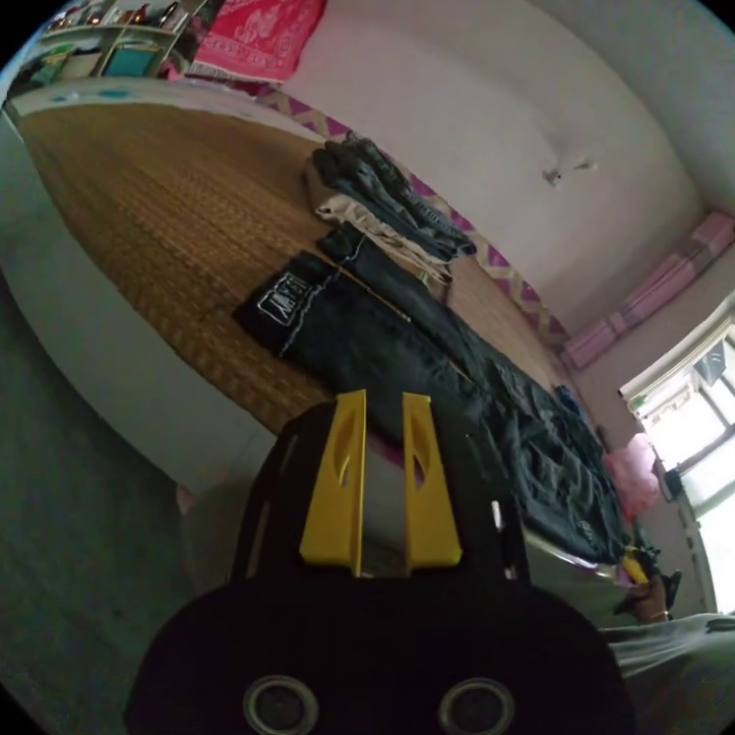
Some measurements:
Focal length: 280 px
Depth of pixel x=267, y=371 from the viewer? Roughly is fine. 0.27m
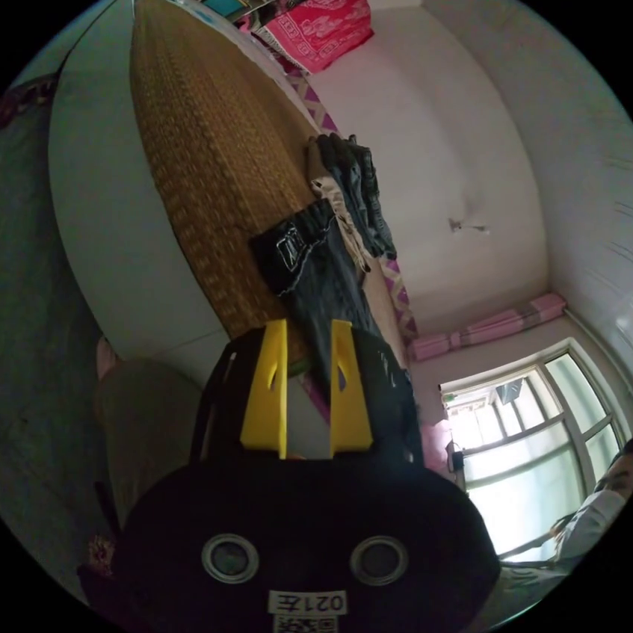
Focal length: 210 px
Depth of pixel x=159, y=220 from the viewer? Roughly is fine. 0.17m
